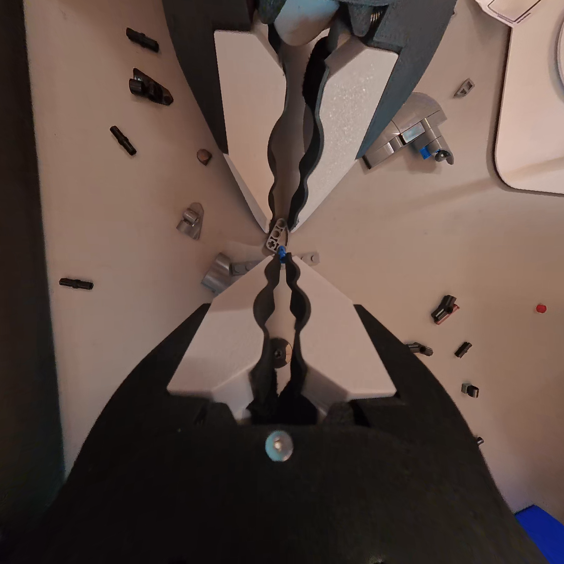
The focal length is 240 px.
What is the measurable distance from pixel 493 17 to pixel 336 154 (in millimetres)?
196

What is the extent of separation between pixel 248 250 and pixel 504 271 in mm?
233

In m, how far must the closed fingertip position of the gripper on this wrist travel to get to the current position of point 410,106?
0.142

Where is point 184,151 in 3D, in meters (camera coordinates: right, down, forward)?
(-0.064, -0.085, 0.154)

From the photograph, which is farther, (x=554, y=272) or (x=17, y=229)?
(x=554, y=272)

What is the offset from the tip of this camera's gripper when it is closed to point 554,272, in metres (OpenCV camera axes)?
(0.263, 0.005, 0.076)

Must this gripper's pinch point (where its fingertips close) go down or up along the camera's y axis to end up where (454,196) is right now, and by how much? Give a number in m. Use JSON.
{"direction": "up", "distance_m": 0.056}

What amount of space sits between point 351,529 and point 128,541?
36 millimetres

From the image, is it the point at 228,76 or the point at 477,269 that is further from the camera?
the point at 477,269

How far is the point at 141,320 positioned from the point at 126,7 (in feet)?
0.620

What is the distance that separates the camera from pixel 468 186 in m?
0.199

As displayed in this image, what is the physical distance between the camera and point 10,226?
13.0 cm

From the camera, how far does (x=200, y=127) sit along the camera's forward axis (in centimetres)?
15.5

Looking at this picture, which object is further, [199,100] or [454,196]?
[454,196]

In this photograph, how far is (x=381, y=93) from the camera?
9.6 centimetres

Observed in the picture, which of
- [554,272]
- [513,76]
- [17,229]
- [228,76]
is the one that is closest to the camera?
[228,76]

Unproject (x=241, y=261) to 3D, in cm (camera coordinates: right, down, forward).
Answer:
(-2.9, -1.5, 17.1)

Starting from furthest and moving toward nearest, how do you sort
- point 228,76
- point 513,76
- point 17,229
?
point 513,76 → point 17,229 → point 228,76

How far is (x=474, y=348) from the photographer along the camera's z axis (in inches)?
8.69

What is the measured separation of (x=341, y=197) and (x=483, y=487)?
0.169m

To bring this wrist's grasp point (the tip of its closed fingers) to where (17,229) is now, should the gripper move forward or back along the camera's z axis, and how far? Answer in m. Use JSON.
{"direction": "back", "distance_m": 0.020}

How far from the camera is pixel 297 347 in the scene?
0.077 m

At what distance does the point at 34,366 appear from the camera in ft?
0.469

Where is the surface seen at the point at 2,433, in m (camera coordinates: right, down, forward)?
(-0.160, 0.087, 0.136)

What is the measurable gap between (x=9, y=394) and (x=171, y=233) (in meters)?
0.129

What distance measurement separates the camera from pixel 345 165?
0.398ft

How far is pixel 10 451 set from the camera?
0.454ft
